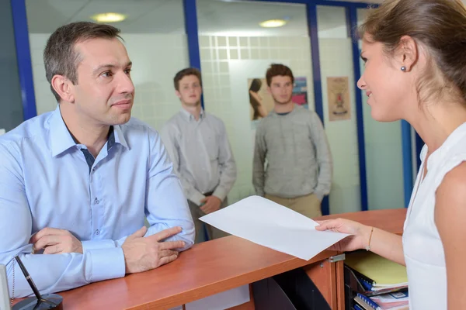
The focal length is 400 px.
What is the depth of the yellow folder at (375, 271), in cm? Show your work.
Edge pixels: (345, 258), (407, 283)
Actual span ≈ 22.5 cm
Apparent span = sqrt((407 - 345)^2 + (283 - 258)^2) = 67 px
Distance from the camera = focal length * actual span / apparent span = 400 * 22.5 / 67 = 134.3 cm
